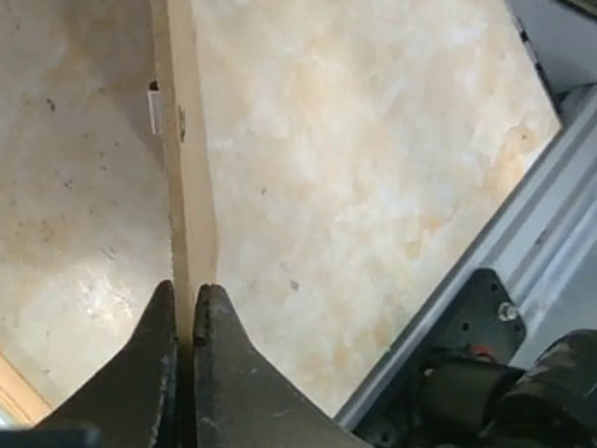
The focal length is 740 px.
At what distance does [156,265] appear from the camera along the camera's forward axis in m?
0.39

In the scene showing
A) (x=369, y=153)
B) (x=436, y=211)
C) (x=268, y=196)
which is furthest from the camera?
(x=436, y=211)

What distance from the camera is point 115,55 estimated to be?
1.225ft

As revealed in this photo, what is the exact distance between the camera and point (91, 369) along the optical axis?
0.37m

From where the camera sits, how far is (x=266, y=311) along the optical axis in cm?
43.9

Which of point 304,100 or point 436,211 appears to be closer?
point 304,100

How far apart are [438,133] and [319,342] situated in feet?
0.56

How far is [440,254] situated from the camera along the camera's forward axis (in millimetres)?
534

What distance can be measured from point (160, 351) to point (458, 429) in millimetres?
396

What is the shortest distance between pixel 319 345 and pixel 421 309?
3.63 inches

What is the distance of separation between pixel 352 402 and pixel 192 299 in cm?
37.4

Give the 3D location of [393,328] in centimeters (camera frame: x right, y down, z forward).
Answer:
(6.1, 6.9, 50.5)

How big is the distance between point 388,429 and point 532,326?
16.5 centimetres

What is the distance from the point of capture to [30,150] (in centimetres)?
34.5

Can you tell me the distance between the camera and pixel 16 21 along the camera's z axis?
339 mm

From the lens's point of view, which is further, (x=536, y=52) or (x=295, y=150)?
(x=536, y=52)

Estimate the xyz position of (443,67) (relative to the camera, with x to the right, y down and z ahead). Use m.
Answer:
(0.099, -0.109, 0.533)

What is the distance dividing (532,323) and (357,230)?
191mm

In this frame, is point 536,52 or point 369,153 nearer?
point 369,153

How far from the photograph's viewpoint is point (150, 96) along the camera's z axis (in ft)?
1.27

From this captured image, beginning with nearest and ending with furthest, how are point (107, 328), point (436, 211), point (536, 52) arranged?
point (107, 328) < point (436, 211) < point (536, 52)

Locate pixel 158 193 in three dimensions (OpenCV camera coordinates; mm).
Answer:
(-75, -17, 391)

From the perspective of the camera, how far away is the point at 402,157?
509 millimetres
